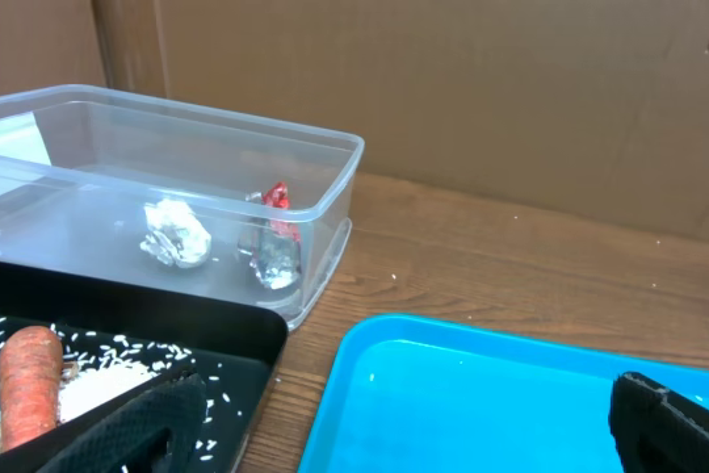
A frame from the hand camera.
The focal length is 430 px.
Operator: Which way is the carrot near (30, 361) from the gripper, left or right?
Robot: left
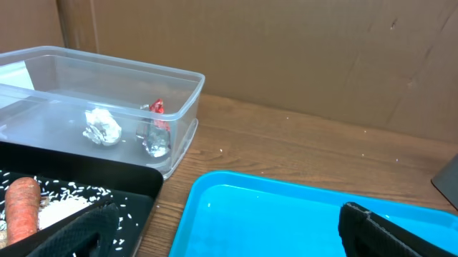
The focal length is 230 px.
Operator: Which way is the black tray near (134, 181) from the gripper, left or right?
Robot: left
